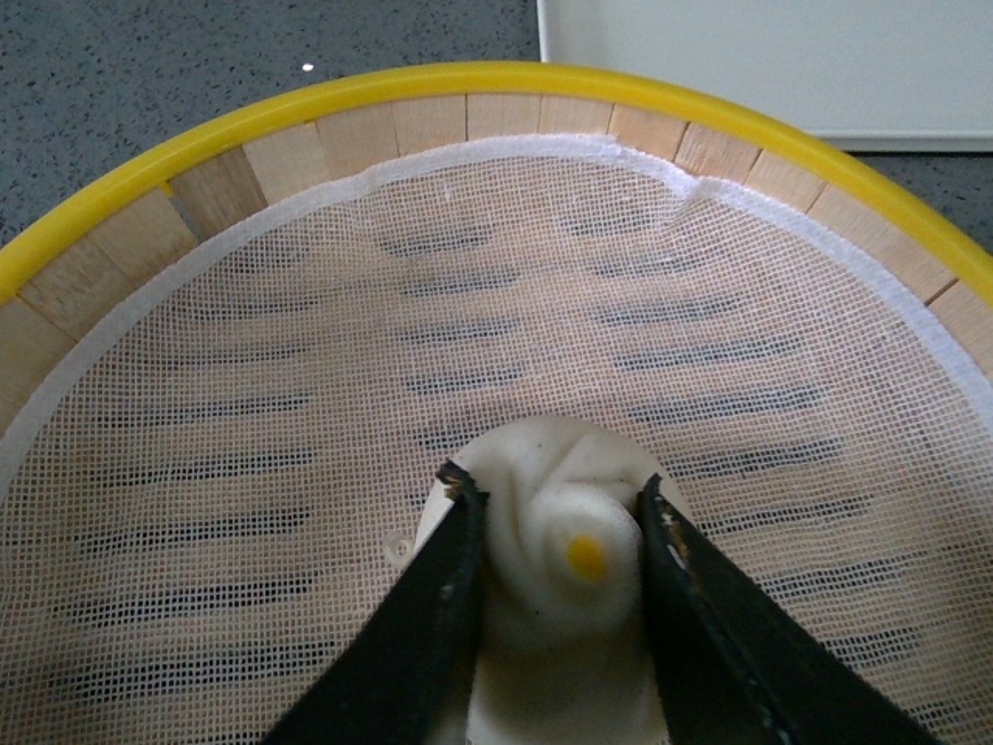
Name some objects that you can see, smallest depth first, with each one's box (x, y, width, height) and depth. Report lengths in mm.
white mesh cloth: [0, 137, 993, 606], 124 mm
white tray: [538, 0, 455, 151], 237 mm

